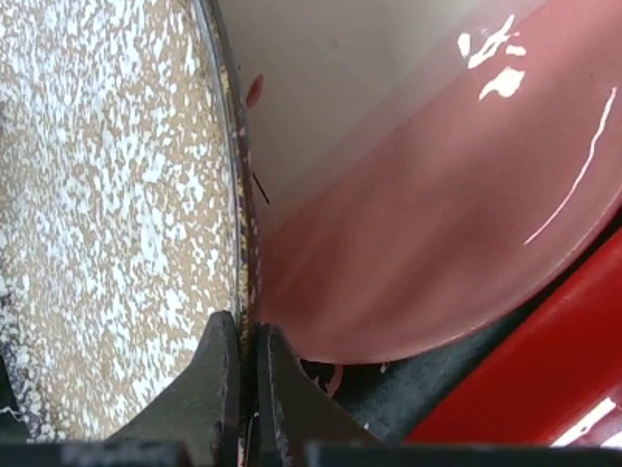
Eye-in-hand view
Operator: Tell which is farther away: pixel 14,349 or pixel 394,216. Reply in plain English.
Robot: Pixel 14,349 is further.
Operator: Tell which is farther away: pixel 84,399 or pixel 582,81. Reply in plain English.
Robot: Pixel 84,399 is further.
Operator: Tell which is farther away: pixel 214,334 or pixel 272,28. Reply in plain English.
Robot: Pixel 272,28 is further.
Operator: What distance separates pixel 262,194 from the camera? [meters] Reply in plain English.
Robot: I'd estimate 0.211 m.
Operator: What is the Euclidean distance between pixel 262,194 and pixel 214,334? [meters] Reply in plain English.
Robot: ~0.094 m
Operator: Distance between pixel 84,399 and pixel 394,216 please
[meters] Reply in plain English.
Robot: My estimate is 0.144 m.
